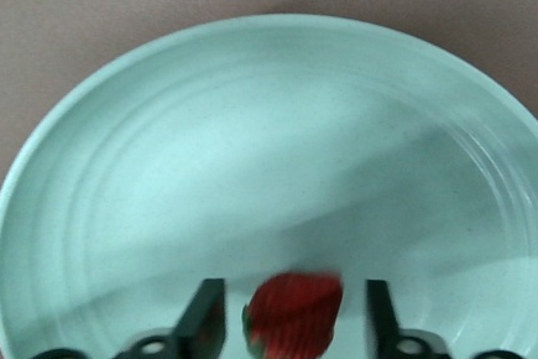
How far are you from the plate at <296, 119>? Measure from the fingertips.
64 millimetres
